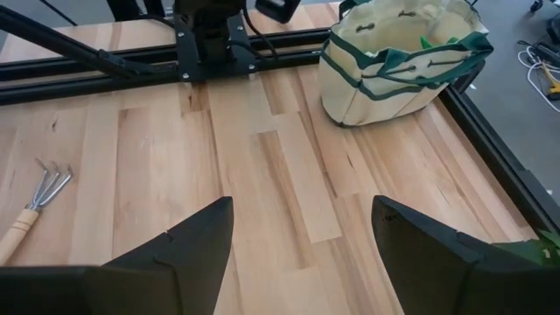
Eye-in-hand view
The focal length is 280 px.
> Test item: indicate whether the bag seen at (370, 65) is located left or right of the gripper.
For the bag seen at (370, 65), it's right.
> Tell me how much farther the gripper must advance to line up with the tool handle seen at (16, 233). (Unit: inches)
It's 6.9 in.
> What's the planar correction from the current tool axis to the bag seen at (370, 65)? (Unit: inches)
Move the gripper 3.7 in right and 1.7 in up.
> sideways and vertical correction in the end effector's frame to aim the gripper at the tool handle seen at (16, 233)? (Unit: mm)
It's 310 mm left and 137 mm down.
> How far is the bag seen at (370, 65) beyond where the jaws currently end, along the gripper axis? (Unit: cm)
24.3 cm from the fingertips.
